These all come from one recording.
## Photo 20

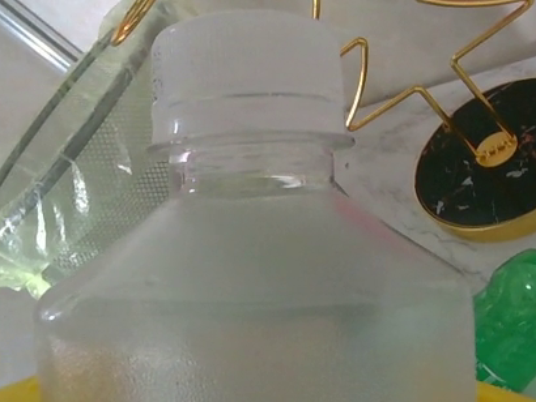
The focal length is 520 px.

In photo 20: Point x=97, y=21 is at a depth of 70.5 cm.
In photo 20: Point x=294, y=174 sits 7.7 cm from the camera.
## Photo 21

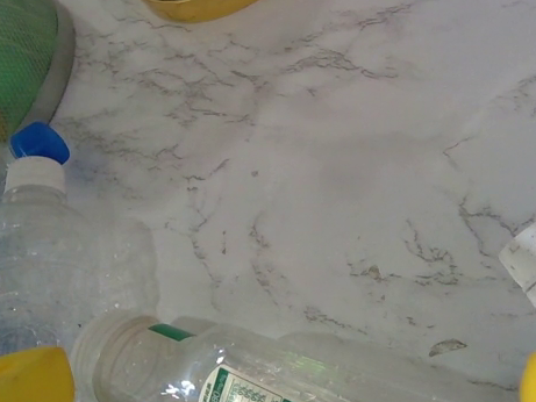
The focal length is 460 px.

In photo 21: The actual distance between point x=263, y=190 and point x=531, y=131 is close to 13.0 cm.
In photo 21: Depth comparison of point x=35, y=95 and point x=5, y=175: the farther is point x=35, y=95.
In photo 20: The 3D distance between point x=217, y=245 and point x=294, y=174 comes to 1.8 cm.
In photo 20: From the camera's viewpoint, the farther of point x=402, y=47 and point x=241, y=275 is point x=402, y=47.
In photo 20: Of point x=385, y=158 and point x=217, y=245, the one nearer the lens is point x=217, y=245.
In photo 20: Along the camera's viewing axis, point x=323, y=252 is 6.4 cm out.
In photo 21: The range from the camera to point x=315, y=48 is 26.0 cm.
